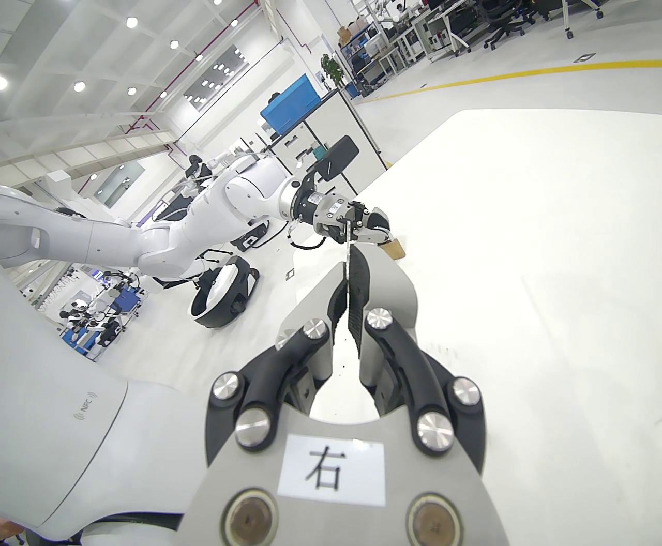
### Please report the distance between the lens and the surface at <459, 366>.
~238 millimetres

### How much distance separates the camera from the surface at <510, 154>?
~396 millimetres

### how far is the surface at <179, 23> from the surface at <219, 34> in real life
~1263 millimetres

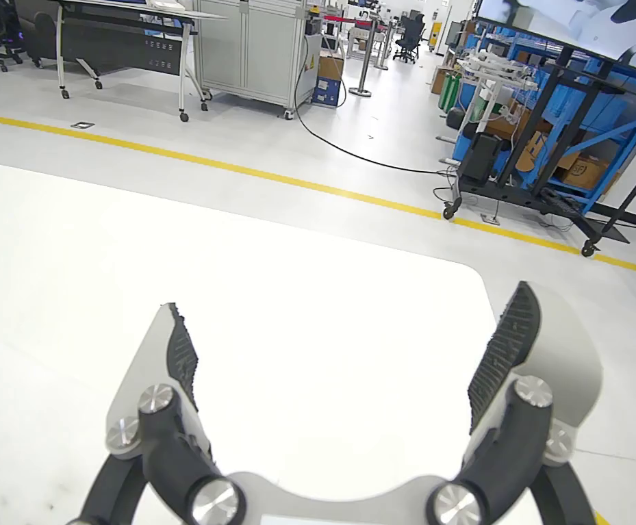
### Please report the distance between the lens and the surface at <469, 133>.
~2908 millimetres

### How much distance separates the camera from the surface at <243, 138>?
~2615 millimetres

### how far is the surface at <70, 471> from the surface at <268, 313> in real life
~220 millimetres

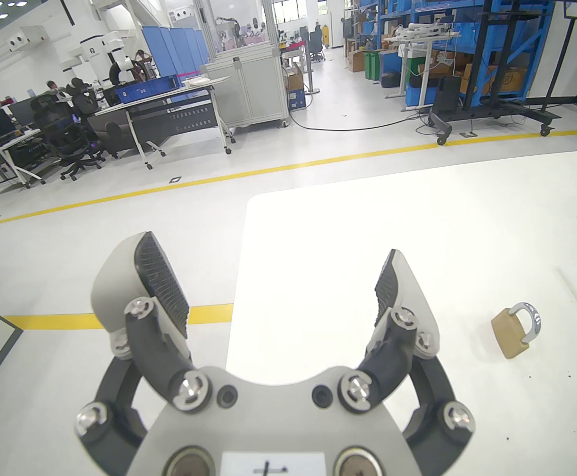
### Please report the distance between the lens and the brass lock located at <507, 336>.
~233 millimetres

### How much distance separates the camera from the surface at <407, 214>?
~414 millimetres

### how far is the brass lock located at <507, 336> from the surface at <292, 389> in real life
~302 millimetres

